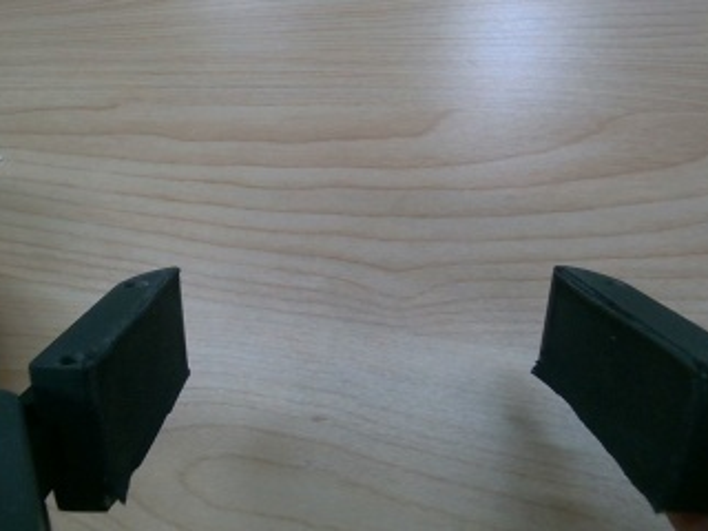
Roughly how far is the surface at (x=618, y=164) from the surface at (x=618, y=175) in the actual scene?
About 0.4 cm.

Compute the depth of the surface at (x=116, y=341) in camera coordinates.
About 6.6 cm.

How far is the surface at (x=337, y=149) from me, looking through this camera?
About 16.7 cm.

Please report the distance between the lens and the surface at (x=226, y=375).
About 12.8 cm.

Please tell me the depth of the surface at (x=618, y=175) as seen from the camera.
About 14.9 cm.

